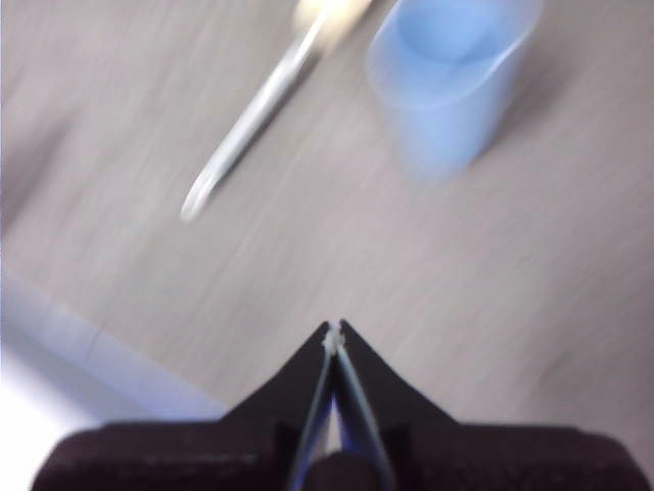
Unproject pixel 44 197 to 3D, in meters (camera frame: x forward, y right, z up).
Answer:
(0.461, -0.289, 0.046)

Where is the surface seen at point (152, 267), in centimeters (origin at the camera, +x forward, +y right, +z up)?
(39.5, -15.6, -2.0)

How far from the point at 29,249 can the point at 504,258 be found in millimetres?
423

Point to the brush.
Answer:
(263, 102)

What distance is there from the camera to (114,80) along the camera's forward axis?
0.51m

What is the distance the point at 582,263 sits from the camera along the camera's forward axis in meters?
0.31

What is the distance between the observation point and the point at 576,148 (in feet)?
1.13

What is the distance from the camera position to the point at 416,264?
33.8cm

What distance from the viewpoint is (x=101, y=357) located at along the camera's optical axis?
0.37m

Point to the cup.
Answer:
(450, 73)

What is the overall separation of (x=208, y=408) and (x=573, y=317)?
25.7cm

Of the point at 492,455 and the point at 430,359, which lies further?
the point at 430,359

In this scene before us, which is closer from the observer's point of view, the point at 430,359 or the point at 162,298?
the point at 430,359

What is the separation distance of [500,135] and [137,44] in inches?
16.04

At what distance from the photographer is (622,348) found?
11.18 inches

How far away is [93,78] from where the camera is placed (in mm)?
516

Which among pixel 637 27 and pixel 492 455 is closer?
pixel 492 455

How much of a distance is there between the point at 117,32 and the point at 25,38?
150mm

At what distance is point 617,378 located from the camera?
27.9 cm
